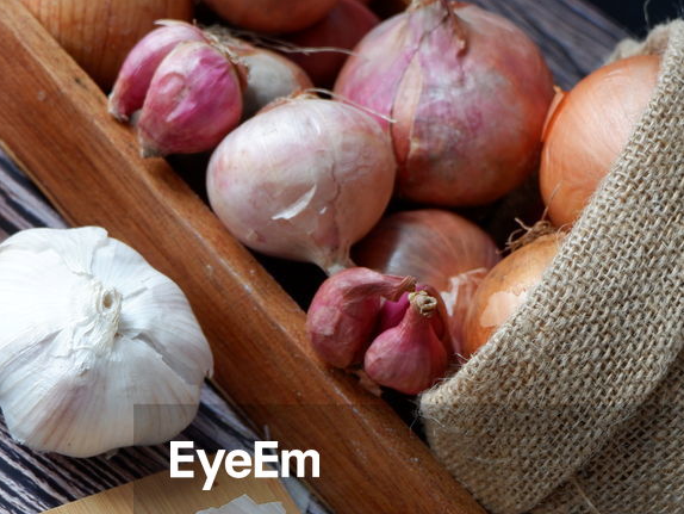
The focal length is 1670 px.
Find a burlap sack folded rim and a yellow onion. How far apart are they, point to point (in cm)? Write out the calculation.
Burlap sack folded rim: at (640, 305), depth ≈ 39.2 cm
Yellow onion: at (591, 131), depth ≈ 41.7 cm
Difference in the image plane ≈ 4.6 cm
Depth difference = 41.7 - 39.2 = 2.5 cm
Total distance = sqrt(difference in the image plane^2 + depth difference^2) = sqrt(4.6^2 + 2.5^2) = 5.2 cm
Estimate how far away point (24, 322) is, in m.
0.41
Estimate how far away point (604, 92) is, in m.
0.42
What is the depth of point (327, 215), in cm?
41.5
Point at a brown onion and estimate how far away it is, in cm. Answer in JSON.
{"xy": [453, 96], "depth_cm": 42.8}
